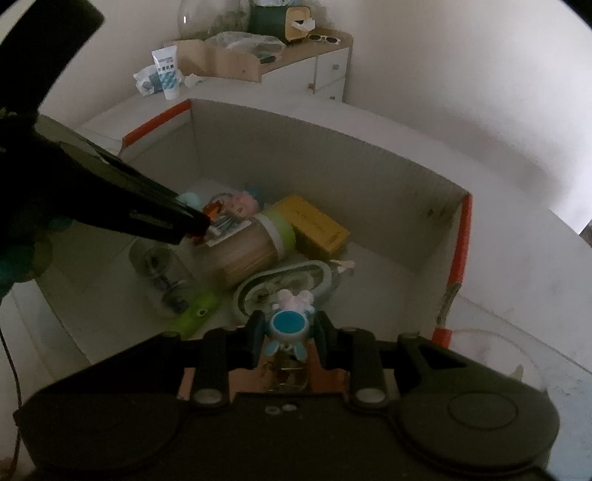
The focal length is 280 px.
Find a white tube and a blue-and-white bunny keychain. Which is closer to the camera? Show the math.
White tube: at (165, 57), depth ~ 41.3 cm
Blue-and-white bunny keychain: at (288, 326), depth ~ 13.9 cm
Comparison: 13.9 < 41.3
Closer to the camera: blue-and-white bunny keychain
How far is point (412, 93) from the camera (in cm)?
86.9
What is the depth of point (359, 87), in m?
0.97
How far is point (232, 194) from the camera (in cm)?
30.5
